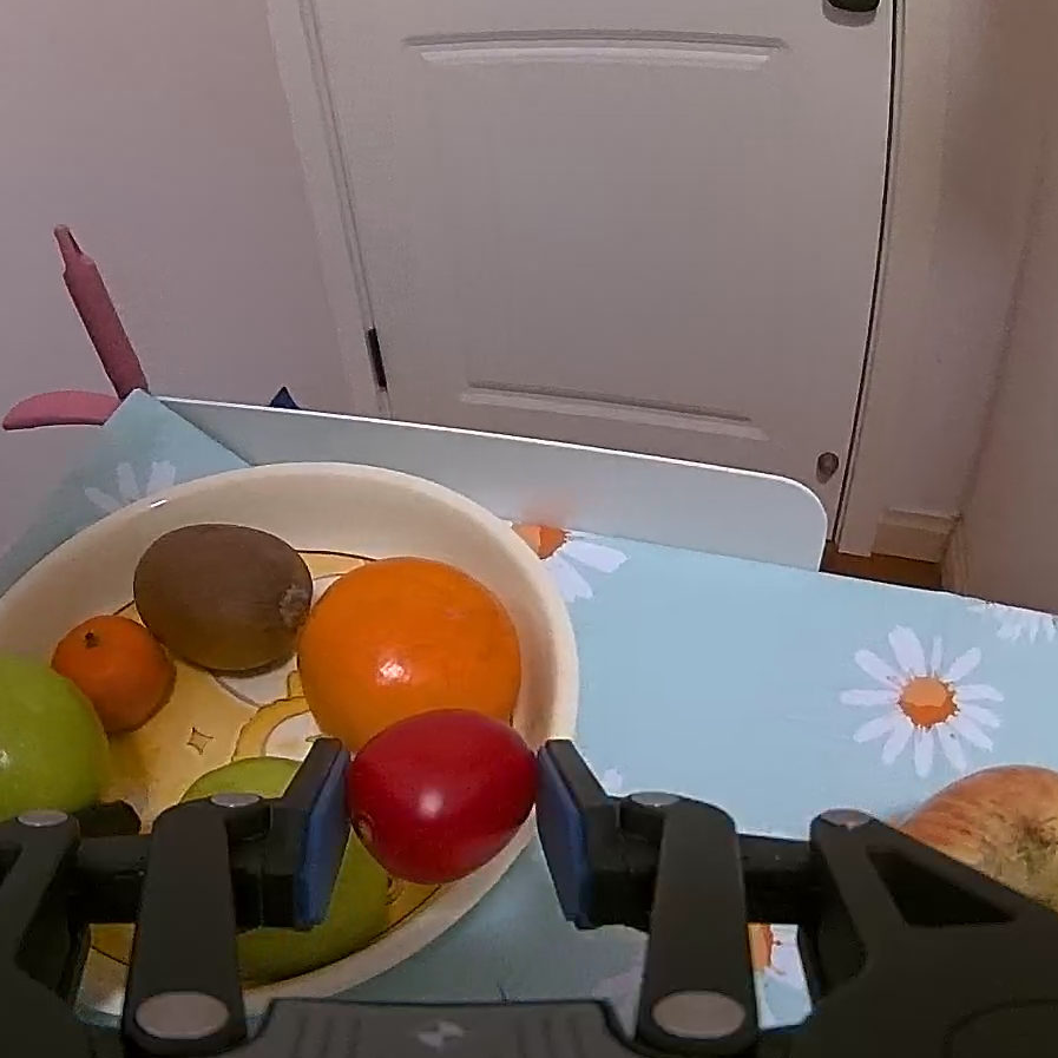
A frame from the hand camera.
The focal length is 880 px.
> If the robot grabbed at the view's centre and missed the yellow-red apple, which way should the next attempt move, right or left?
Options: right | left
right
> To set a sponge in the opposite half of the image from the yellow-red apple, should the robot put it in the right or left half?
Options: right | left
left
